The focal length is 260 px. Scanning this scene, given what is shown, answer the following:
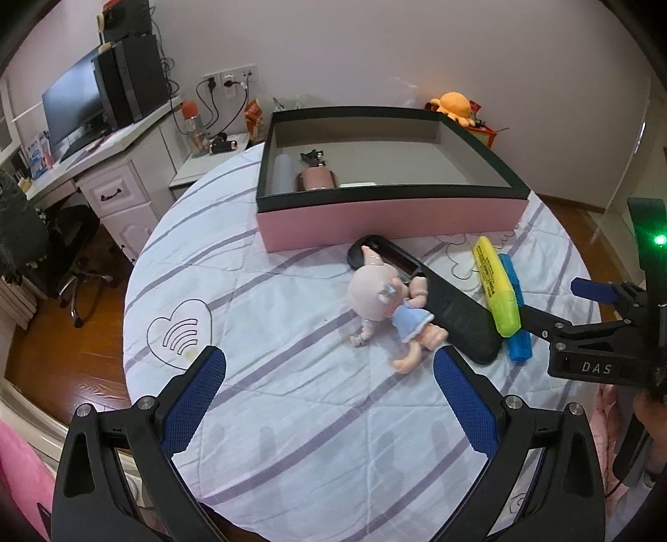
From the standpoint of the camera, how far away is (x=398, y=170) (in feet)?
1.008

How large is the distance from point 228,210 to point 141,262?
0.115m

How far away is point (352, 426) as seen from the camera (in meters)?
0.138

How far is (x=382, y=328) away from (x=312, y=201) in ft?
0.361

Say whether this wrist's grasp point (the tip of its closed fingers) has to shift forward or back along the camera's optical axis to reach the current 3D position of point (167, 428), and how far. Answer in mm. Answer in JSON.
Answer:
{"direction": "back", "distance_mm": 74}

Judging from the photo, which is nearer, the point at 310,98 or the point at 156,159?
the point at 156,159

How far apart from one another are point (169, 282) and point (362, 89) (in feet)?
3.770

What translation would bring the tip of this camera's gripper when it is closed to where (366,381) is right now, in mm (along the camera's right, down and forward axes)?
(26, 35, 26)

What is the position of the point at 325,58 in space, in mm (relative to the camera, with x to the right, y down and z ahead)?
(-8, -915, 808)

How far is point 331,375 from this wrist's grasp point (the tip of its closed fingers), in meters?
0.043

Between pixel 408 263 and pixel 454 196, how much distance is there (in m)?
0.077

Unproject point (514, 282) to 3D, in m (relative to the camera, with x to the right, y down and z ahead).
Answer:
(0.166, 0.007, 0.184)

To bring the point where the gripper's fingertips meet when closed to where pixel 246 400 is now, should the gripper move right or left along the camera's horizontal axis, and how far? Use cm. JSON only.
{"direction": "left", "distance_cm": 5.2}

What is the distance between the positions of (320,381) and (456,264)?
15.7 centimetres

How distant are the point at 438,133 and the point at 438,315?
34.1cm

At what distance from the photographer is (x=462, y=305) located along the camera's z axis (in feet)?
0.585

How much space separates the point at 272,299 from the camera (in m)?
0.196

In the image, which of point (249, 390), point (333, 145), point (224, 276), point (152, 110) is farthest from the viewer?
point (152, 110)

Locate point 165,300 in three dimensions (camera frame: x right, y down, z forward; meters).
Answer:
(-0.142, 0.023, 0.193)

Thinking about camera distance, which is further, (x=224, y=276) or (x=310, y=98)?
(x=310, y=98)

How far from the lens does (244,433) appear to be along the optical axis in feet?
0.439

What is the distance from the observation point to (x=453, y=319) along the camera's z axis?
0.172 metres

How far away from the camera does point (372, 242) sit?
21.8cm

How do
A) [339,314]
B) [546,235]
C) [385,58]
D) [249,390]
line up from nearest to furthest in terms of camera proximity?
[249,390]
[339,314]
[546,235]
[385,58]

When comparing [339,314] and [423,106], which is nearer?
[339,314]

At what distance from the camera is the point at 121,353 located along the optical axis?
848 millimetres

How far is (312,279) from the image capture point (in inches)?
8.18
